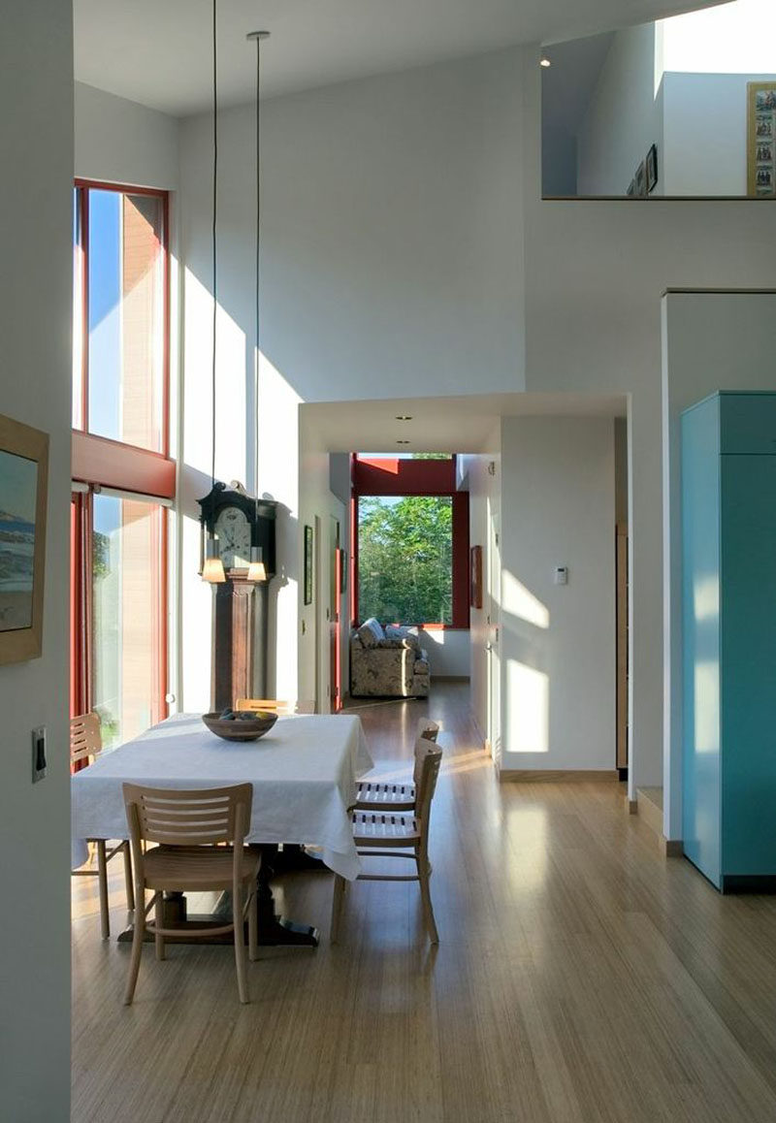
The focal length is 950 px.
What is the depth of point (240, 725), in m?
4.57
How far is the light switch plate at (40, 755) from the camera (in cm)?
202.9
